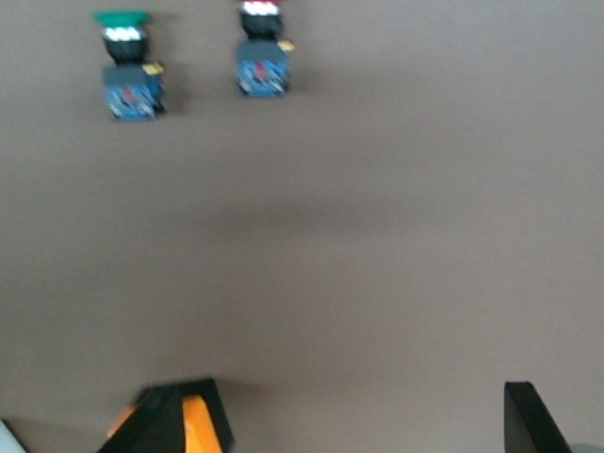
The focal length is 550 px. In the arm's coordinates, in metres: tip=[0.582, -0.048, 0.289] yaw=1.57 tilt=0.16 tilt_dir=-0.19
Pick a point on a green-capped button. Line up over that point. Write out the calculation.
Green-capped button: at (128, 66)
Where the gripper would land: (374, 170)
Gap right in the picture ≈ -0.179 m
Gap up in the picture ≈ 0.086 m
Picture right, in the arm's axes = (cos(yaw), sin(yaw)) = (cos(1.57), sin(1.57)) = (0.001, 1.000)
Picture up, in the arm's axes = (-sin(yaw), cos(yaw)) = (-1.000, 0.001)
Move = gap right × picture right + gap up × picture up = -0.179 × (0.001, 1.000) + 0.086 × (-1.000, 0.001) = (-0.086, -0.179) m
Goal = tip + move = (0.582, -0.048) + (-0.086, -0.179) = (0.496, -0.227) m
Length of the move = √((-0.086)² + (-0.179)²) = 0.199 m
Lined up already (within 0.02 m)? 0.199 ≥ 0.02, so no
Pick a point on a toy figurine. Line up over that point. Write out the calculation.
Toy figurine: at (263, 45)
Where the gripper would land: (374, 170)
Gap right in the picture ≈ -0.078 m
Gap up in the picture ≈ 0.099 m
Picture right, in the arm's axes = (cos(yaw), sin(yaw)) = (cos(1.57), sin(1.57)) = (0.001, 1.000)
Picture up, in the arm's axes = (-sin(yaw), cos(yaw)) = (-1.000, 0.001)
Move = gap right × picture right + gap up × picture up = -0.078 × (0.001, 1.000) + 0.099 × (-1.000, 0.001) = (-0.099, -0.078) m
Goal = tip + move = (0.582, -0.048) + (-0.099, -0.078) = (0.483, -0.126) m
Length of the move = √((-0.099)² + (-0.078)²) = 0.126 m
Lined up already (within 0.02 m)? 0.126 ≥ 0.02, so no
